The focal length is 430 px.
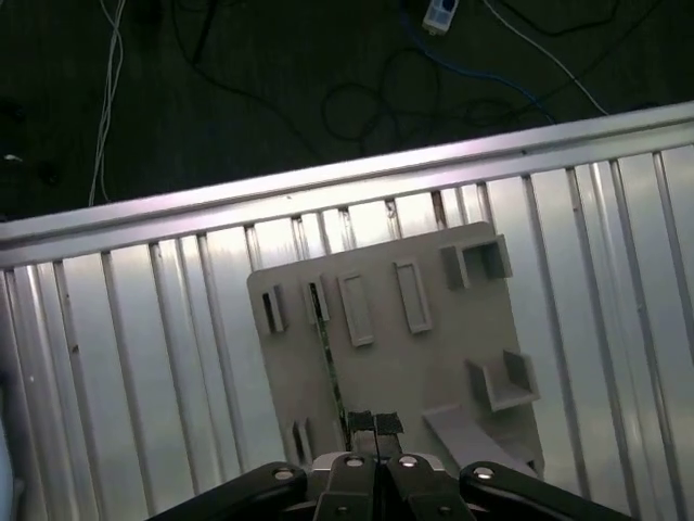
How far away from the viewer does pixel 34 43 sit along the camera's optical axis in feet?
3.895

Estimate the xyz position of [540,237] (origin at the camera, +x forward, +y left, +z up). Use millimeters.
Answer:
(367, -166, 25)

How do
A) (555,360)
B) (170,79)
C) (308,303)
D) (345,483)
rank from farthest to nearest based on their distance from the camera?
(170,79) → (555,360) → (308,303) → (345,483)

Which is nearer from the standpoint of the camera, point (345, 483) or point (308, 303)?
point (345, 483)

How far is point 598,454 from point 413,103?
104.8 centimetres

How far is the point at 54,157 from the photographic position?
1175mm

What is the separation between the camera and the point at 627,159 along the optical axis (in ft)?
1.209

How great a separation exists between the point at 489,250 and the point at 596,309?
12.0 cm

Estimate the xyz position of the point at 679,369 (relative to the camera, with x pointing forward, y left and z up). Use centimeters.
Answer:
(36.7, -28.8, -9.0)

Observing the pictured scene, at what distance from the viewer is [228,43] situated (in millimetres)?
1194

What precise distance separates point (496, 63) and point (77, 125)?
119.5 cm

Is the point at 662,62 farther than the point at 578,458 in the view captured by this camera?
Yes

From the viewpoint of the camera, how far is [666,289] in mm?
368

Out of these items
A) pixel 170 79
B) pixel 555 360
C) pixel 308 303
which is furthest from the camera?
pixel 170 79

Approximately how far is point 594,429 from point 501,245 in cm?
18.8

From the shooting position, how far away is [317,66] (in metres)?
1.200

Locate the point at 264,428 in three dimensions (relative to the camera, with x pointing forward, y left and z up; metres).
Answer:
(0.353, 0.068, -0.134)

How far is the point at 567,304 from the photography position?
0.365 meters

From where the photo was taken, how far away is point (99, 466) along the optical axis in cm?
34.7

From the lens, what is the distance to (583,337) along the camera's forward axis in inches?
14.36

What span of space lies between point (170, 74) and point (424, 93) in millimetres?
714

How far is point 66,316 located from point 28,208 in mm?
1056
